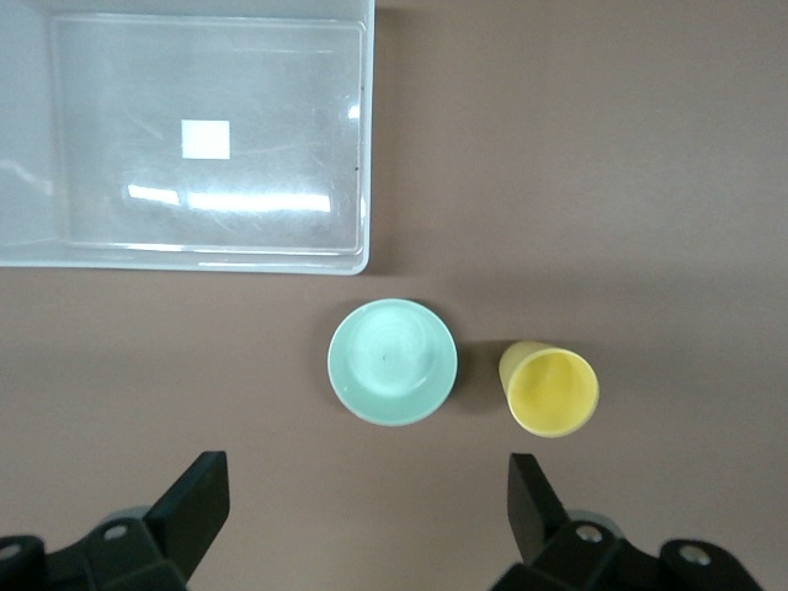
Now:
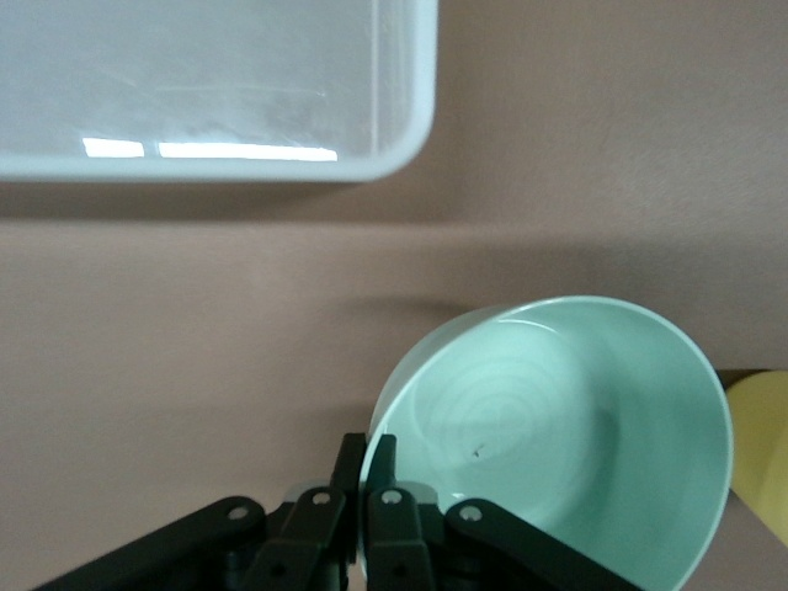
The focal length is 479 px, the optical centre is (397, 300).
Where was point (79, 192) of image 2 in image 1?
[227, 258]
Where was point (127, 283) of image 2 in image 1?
[246, 297]
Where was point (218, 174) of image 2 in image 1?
[287, 251]
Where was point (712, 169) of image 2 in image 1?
[499, 251]
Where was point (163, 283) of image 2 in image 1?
[261, 297]
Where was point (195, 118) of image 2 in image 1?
[278, 228]
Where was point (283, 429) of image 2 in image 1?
[312, 363]
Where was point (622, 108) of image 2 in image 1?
[459, 226]
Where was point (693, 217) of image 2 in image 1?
[492, 271]
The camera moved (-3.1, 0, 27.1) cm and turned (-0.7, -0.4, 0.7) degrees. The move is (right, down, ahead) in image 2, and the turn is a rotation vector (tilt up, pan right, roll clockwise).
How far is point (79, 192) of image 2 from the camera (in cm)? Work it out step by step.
Match in image 1: (227, 258)
Lens distortion: small
Without the rotation = (227, 258) rotated by (0.7, 0.4, -0.7) degrees = (230, 254)
Shift in x = 230 − 79 = 151 px
Pixels from centre = 230 − 397 = -167 px
Depth = (focal length × move right − pixels from centre × move ahead) / shift = (479 × (-3.1) − (-167) × 27.1) / 151 = (-1484.9 − (-4525.7)) / 151 = 3040.8 / 151 = 20.1 cm
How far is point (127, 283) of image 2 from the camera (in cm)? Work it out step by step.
Match in image 1: (246, 297)
Lens distortion: small
Without the rotation = (246, 297) rotated by (0.7, 0.4, -0.7) degrees = (250, 293)
Shift in x = 250 − 127 = 123 px
Pixels from centre = 250 − 397 = -147 px
Depth = (focal length × move right − pixels from centre × move ahead) / shift = (479 × (-3.1) − (-147) × 27.1) / 123 = (-1484.9 − (-3983.7)) / 123 = 2498.8 / 123 = 20.3 cm
